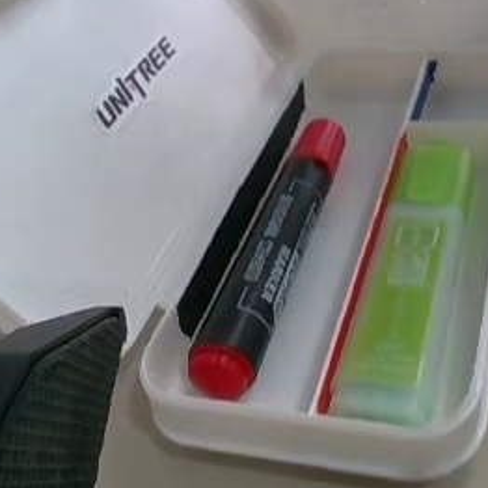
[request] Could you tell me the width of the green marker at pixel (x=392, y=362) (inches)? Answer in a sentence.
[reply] The span of the green marker at pixel (x=392, y=362) from edge to edge is 1.0 in.
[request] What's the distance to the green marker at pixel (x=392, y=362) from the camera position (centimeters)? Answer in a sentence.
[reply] From where the picture was taken, the green marker at pixel (x=392, y=362) is about 18.2 cm away.
